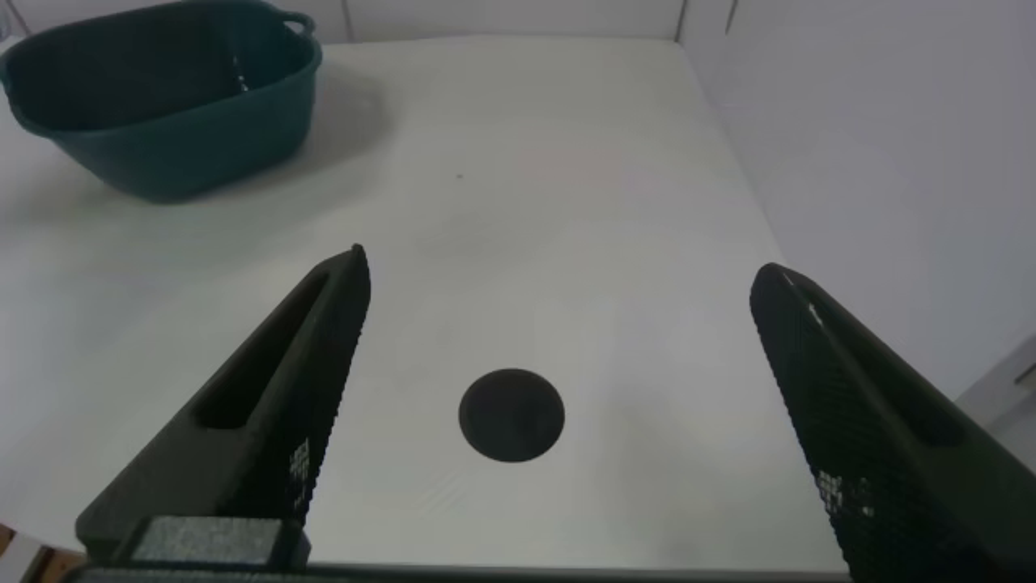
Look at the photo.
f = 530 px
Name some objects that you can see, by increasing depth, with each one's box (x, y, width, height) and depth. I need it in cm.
1. black round disc: [460, 369, 105, 94]; 28.8 cm
2. dark teal plastic basket: [0, 0, 322, 202]; 49.4 cm

